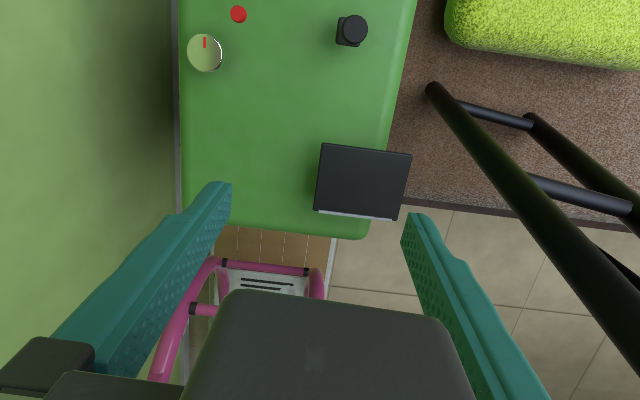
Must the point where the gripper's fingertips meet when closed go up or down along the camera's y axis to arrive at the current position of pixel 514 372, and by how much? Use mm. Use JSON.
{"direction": "down", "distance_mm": 34}

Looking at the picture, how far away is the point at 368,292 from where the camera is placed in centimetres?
176.3

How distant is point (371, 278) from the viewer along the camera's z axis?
68.13 inches

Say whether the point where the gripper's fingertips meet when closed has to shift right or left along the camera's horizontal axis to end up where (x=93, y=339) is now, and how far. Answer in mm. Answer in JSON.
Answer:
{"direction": "left", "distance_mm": 46}

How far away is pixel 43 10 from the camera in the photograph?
0.67 m

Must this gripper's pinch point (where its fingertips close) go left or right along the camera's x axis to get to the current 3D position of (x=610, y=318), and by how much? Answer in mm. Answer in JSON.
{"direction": "right", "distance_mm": 246}

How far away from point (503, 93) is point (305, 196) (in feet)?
1.78

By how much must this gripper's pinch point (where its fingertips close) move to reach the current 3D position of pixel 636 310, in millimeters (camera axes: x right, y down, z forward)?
(259, 84, 127)

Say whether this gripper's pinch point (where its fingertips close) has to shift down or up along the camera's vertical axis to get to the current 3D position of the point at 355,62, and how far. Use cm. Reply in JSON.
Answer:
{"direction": "up", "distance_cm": 24.2}

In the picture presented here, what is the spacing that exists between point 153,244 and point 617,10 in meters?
0.91

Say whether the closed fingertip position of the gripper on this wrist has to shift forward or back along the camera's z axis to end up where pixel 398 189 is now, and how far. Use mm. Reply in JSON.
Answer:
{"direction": "forward", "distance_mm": 481}

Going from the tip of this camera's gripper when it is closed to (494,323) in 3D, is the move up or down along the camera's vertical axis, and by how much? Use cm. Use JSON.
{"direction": "down", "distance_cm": 2.8}

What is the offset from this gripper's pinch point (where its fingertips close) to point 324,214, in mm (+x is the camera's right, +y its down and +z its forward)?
(10, 23, 568)

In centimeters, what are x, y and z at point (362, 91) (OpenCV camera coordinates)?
(7.5, -19.2, 64.1)

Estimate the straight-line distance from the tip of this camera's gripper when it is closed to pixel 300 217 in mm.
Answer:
573

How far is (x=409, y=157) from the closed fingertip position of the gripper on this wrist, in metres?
0.49

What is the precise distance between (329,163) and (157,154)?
33.78 inches

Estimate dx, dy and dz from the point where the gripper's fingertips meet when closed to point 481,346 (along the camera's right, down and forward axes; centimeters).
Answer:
(4.2, 3.1, -7.5)

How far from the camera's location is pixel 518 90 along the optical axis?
0.86 meters

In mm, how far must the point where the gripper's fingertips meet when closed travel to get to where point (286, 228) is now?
591
